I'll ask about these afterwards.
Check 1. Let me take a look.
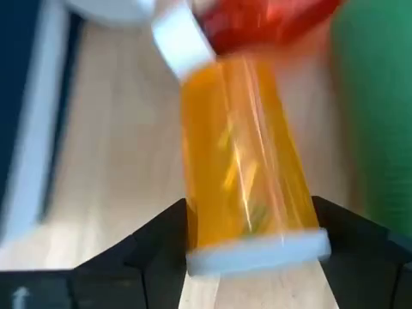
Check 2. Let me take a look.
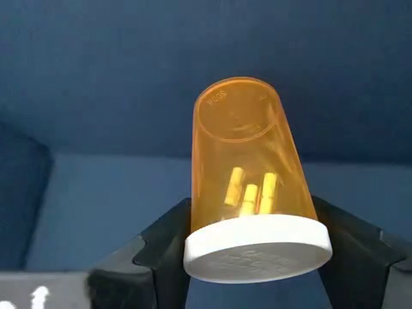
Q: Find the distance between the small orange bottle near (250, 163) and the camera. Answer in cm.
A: 8.6cm
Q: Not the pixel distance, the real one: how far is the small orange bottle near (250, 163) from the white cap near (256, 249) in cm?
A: 2.7cm
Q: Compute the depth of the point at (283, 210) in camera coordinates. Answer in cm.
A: 7.6cm
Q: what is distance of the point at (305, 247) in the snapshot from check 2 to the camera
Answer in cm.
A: 7.0cm
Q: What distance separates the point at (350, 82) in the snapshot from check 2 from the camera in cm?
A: 11.8cm
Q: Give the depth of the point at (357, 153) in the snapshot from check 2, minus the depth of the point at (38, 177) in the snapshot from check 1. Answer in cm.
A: 3.6cm
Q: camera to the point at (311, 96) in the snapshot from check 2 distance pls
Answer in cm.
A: 13.0cm
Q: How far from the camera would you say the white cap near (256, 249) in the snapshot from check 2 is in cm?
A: 7.0cm
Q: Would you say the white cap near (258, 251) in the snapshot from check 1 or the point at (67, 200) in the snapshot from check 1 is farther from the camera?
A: the point at (67, 200) in the snapshot from check 1
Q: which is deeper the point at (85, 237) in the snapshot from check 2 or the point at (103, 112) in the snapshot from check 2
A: the point at (85, 237) in the snapshot from check 2
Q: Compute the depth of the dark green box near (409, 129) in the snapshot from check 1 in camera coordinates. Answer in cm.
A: 7.8cm
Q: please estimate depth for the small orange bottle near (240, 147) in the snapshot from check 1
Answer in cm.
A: 7.9cm
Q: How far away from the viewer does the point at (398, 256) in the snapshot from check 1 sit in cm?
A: 5.8cm
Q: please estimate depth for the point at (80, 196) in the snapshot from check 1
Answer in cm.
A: 14.1cm
